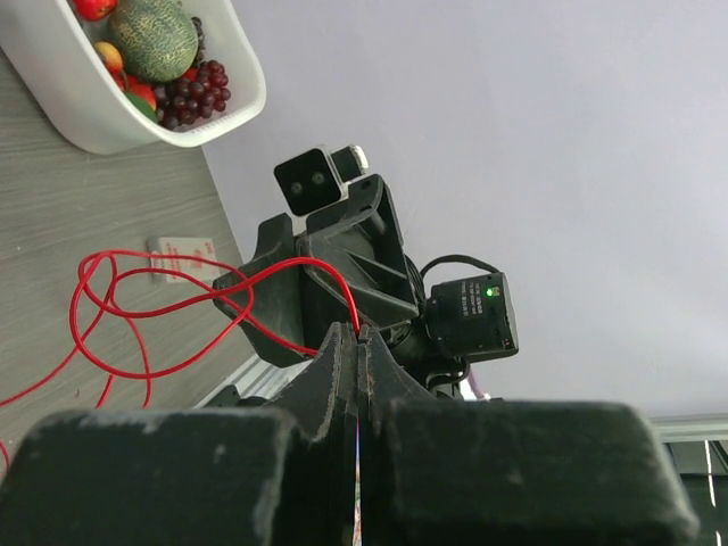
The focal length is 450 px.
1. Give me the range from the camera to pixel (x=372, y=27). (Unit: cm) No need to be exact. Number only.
70
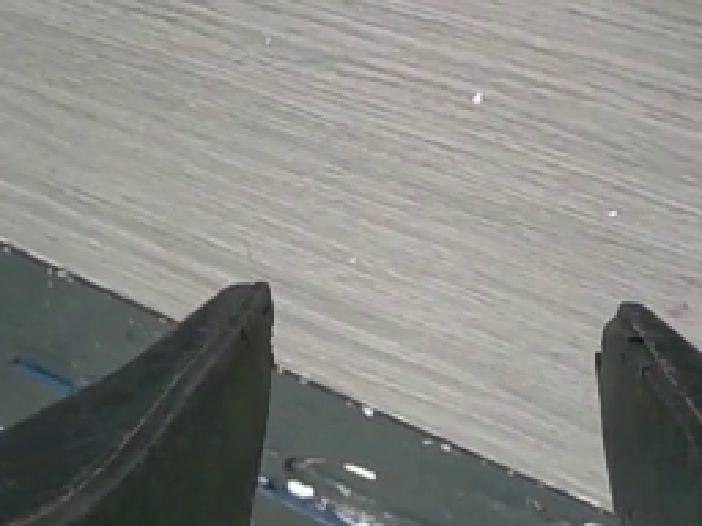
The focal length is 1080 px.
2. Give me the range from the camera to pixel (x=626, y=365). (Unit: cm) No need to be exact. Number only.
12
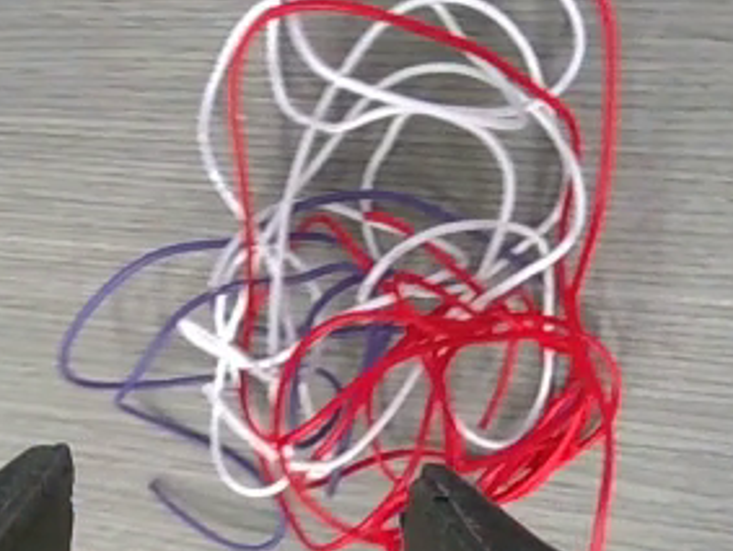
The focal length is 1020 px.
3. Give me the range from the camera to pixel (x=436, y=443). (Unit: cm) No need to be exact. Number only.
24
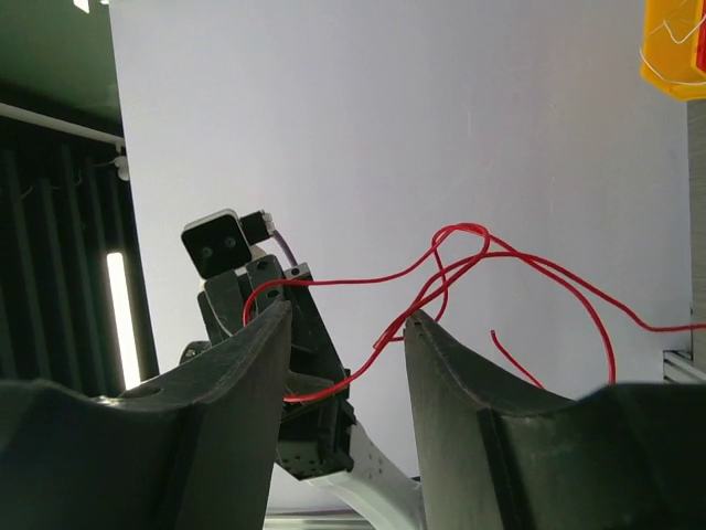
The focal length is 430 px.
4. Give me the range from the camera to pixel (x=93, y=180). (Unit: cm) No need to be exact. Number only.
197
